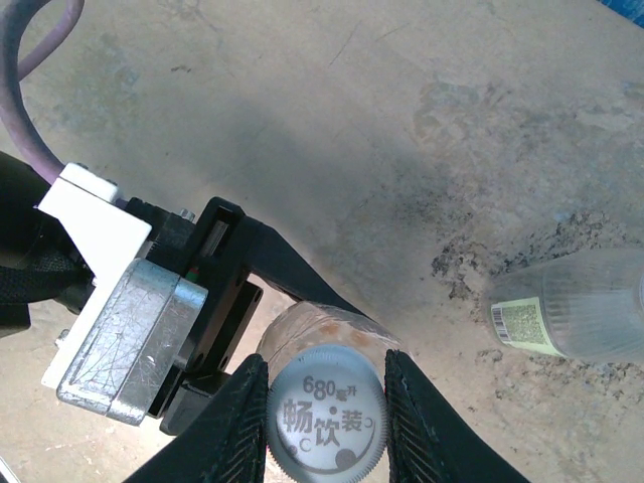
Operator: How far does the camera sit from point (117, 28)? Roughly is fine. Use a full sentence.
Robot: From where the picture was taken, point (117, 28) is about 0.43 m away.
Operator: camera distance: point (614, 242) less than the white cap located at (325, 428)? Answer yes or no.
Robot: No.
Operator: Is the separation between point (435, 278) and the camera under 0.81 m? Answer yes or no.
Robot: Yes.
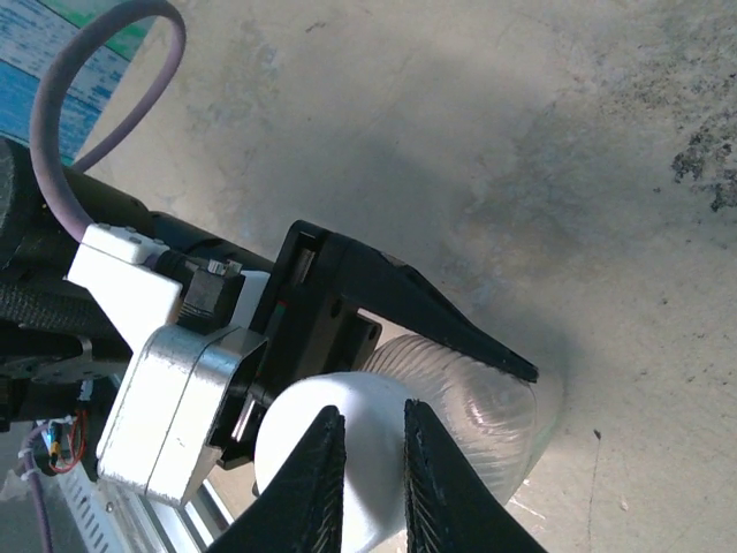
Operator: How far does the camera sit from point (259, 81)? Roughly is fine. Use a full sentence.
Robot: From where the picture was taken, point (259, 81) is about 0.44 m away.
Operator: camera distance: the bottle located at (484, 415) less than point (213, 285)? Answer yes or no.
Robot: No.
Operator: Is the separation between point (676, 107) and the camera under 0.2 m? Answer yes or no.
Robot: No.
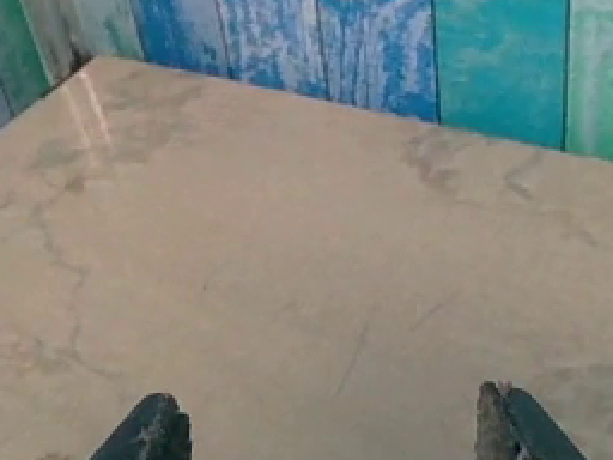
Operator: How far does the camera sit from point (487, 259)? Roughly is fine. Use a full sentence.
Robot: From where the picture was taken, point (487, 259) is about 0.57 m away.
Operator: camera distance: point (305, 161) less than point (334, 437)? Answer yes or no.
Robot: No.
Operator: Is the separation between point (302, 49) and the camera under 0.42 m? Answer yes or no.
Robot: No.
